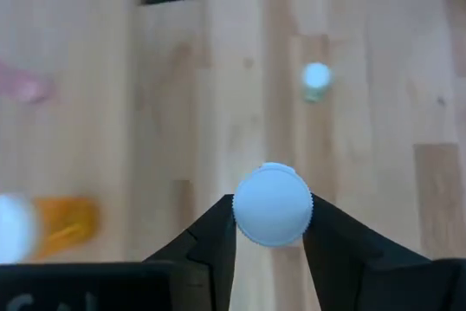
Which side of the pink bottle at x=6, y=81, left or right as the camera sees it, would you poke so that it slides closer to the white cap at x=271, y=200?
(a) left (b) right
(a)
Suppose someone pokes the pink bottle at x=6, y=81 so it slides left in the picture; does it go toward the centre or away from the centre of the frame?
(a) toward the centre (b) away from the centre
(b)
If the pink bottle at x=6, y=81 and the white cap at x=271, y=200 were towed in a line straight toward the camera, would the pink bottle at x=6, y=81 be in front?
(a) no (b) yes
(a)
